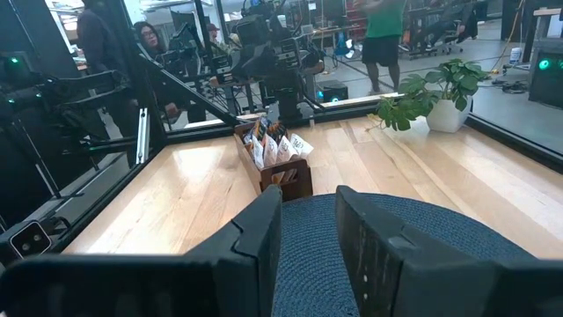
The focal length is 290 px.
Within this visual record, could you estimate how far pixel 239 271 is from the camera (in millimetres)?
49

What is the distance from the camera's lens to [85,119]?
2.657 feet

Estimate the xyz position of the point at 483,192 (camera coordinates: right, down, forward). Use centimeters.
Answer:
(27.0, 4.6, 38.0)

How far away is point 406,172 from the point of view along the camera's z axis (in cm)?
45.8

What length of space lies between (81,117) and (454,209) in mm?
920

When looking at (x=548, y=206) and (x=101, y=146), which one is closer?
(x=548, y=206)

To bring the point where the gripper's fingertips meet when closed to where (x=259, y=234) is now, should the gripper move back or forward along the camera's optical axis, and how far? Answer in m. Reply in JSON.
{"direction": "back", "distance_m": 0.040}

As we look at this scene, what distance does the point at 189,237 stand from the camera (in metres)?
0.390

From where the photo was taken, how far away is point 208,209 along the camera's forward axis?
17.73 inches

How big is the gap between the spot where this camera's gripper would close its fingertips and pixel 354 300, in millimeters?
196

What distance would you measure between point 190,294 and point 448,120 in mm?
621

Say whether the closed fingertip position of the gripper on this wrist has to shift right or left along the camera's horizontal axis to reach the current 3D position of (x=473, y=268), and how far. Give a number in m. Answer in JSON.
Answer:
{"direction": "right", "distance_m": 0.018}

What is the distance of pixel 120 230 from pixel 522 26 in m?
4.794

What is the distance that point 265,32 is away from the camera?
0.550 m

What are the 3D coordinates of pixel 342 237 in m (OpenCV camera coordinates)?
(0.021, 0.027, 0.098)

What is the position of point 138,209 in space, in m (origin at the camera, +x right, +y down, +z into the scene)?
(-0.242, 0.087, 0.484)

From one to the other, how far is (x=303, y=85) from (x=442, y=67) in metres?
0.301

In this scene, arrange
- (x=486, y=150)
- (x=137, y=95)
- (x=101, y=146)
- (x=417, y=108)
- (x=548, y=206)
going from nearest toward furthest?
(x=548, y=206), (x=486, y=150), (x=417, y=108), (x=137, y=95), (x=101, y=146)

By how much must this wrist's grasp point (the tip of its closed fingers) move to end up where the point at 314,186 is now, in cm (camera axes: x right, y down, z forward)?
(4.3, 2.8, 35.6)

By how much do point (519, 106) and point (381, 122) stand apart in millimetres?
3084

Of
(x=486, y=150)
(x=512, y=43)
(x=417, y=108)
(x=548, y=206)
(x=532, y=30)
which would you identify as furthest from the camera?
(x=512, y=43)

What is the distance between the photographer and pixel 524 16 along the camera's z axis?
3.431 m

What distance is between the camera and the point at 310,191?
1.428 ft

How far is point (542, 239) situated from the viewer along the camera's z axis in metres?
0.291

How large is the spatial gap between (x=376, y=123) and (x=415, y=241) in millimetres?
650

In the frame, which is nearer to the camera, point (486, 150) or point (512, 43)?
point (486, 150)

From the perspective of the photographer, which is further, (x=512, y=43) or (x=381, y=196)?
(x=512, y=43)
